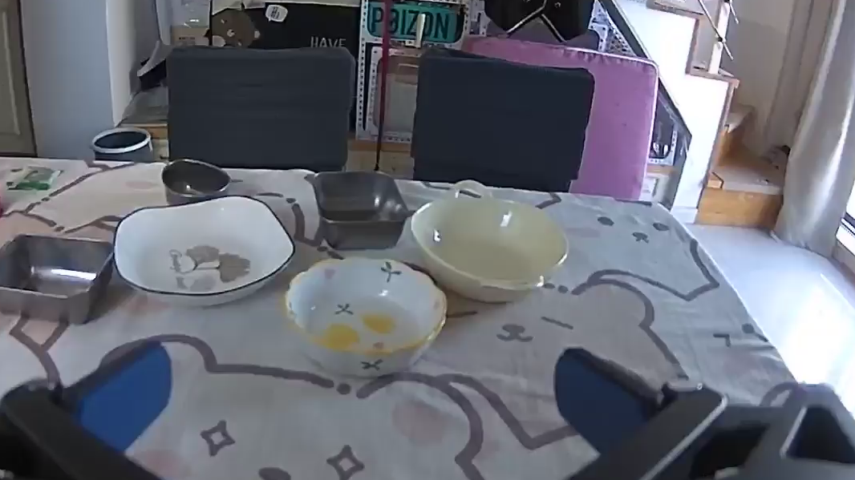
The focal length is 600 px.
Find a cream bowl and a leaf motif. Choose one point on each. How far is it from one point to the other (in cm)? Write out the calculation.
Cream bowl: pixel (488, 249), depth ≈ 67.0 cm
Leaf motif: pixel (202, 256), depth ≈ 64.1 cm
Difference across the image ≈ 31.9 cm
Depth difference = 67.0 − 64.1 = 2.9 cm
Straight-line distance = √(difference across the image² + depth difference²) = √(31.9² + 2.9²) = 32.0 cm
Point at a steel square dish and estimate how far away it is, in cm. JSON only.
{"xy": [49, 278], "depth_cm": 59.5}
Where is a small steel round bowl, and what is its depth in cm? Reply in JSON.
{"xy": [195, 182], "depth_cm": 76.9}
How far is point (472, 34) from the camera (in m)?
2.146
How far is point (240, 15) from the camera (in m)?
2.243
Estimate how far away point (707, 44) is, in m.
2.143
